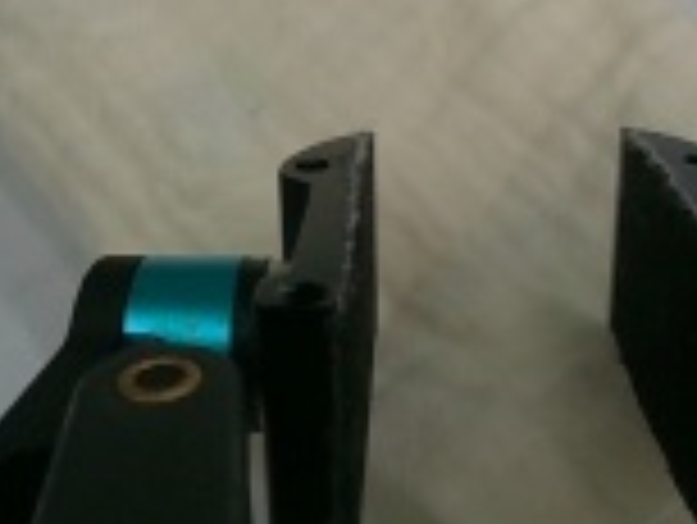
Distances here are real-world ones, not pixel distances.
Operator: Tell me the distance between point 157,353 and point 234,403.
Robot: 9 mm
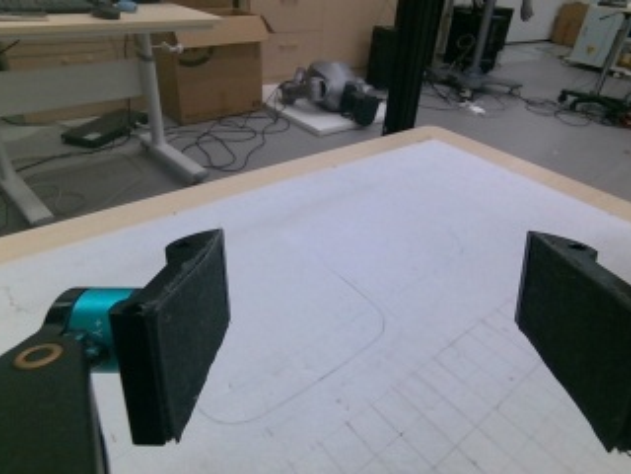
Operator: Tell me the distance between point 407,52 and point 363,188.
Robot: 1030 mm
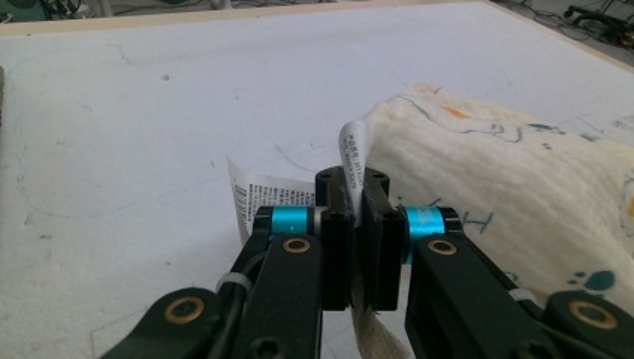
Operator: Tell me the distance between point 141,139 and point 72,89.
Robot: 75 mm
